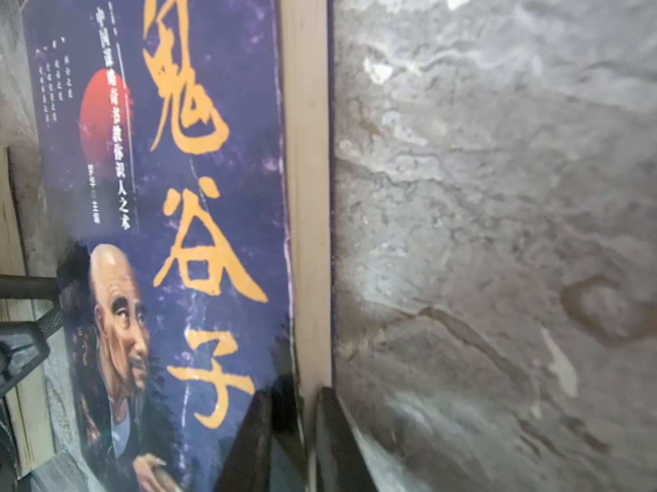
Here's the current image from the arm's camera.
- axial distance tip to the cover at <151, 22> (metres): 0.06
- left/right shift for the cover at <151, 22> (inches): 2 to the left
